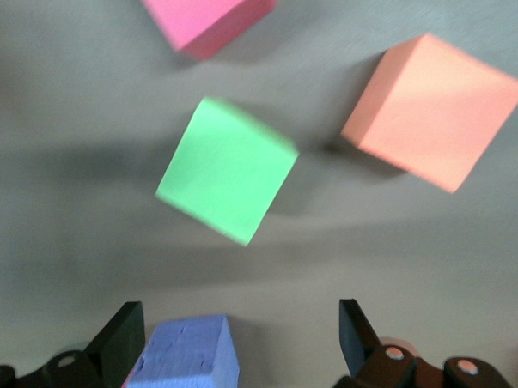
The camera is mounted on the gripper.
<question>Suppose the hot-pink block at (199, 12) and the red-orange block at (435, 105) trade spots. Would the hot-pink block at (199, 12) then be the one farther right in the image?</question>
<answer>Yes</answer>
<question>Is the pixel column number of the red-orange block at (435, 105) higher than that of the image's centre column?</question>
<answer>Yes</answer>
